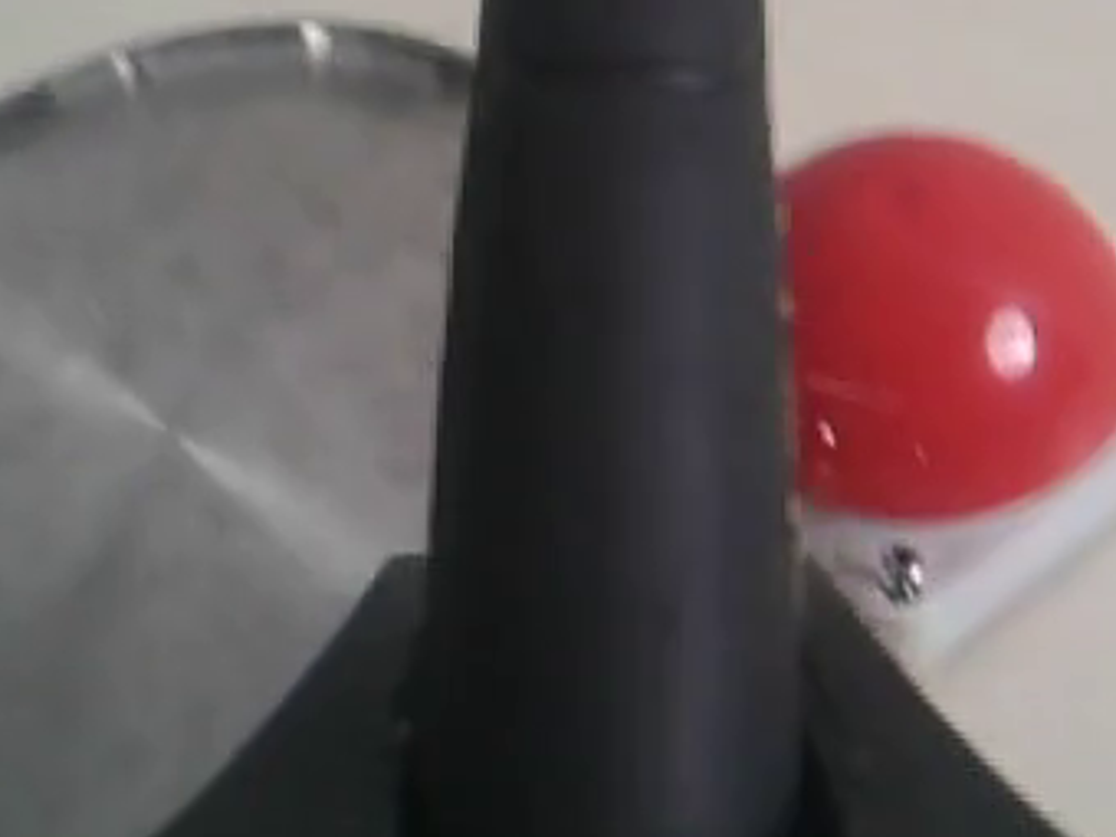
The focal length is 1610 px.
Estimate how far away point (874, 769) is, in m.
0.081
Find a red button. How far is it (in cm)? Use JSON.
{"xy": [966, 306], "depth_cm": 30.9}
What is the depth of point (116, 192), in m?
0.470
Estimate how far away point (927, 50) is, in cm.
44.6
